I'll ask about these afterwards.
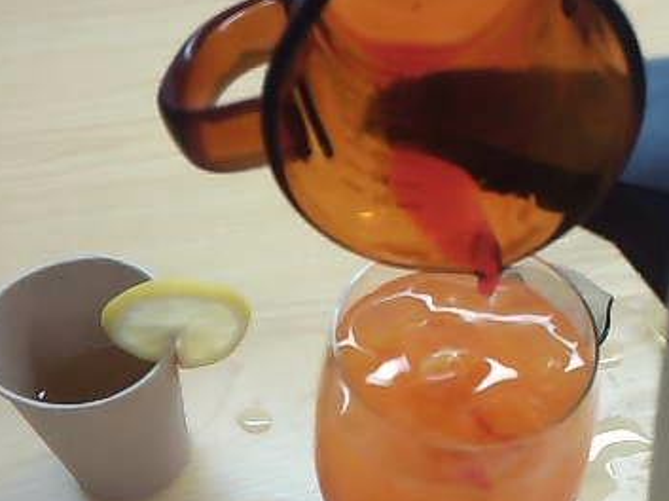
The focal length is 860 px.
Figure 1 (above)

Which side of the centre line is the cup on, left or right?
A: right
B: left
A

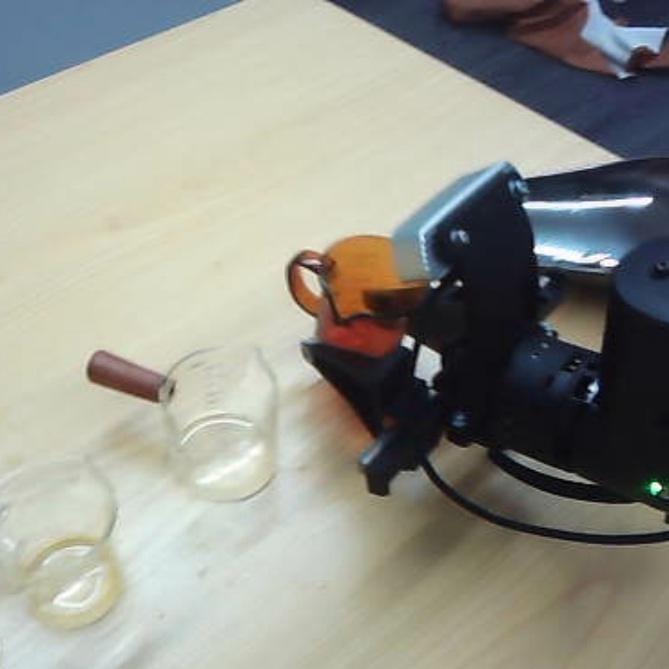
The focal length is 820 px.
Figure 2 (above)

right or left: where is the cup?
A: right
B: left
B

